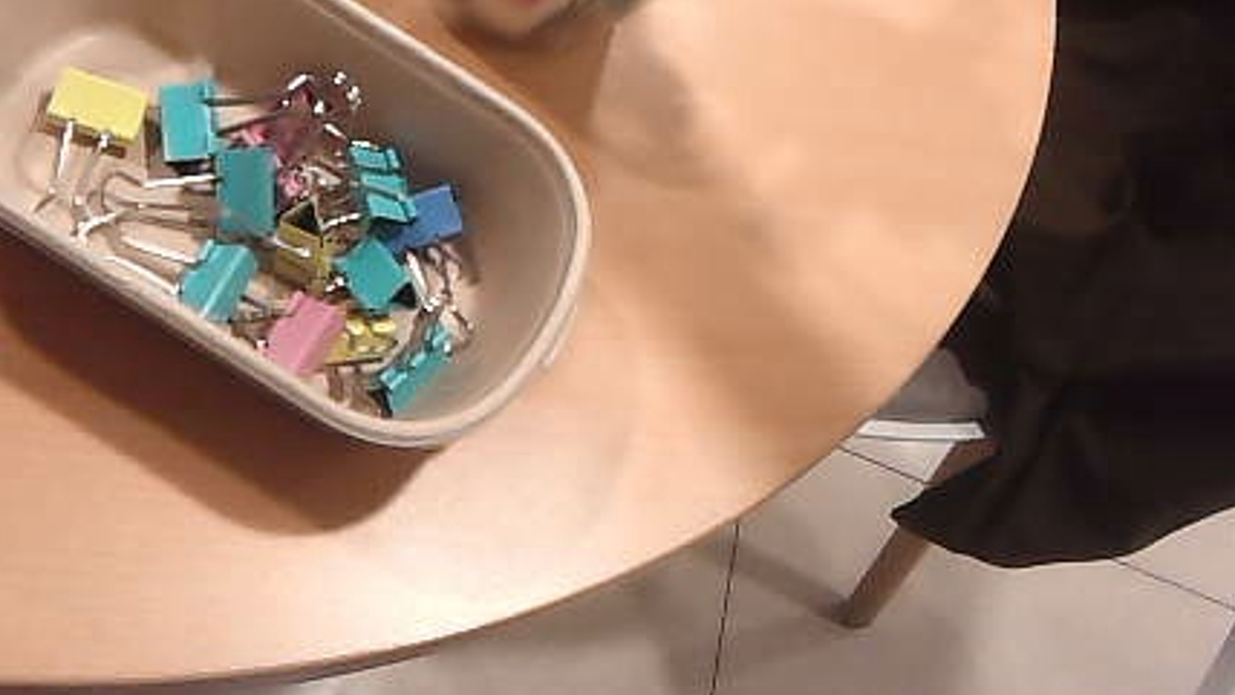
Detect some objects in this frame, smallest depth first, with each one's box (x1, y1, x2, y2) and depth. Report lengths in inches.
1. teal binder clip: [179, 242, 257, 323]; 14.1 in
2. pink binder clip: [263, 291, 346, 375]; 14.1 in
3. yellow binder clip: [326, 314, 398, 366]; 14.5 in
4. yellow binder clip: [268, 205, 338, 294]; 14.5 in
5. yellow binder clip: [32, 66, 150, 216]; 14.8 in
6. teal binder clip: [349, 141, 404, 176]; 15.2 in

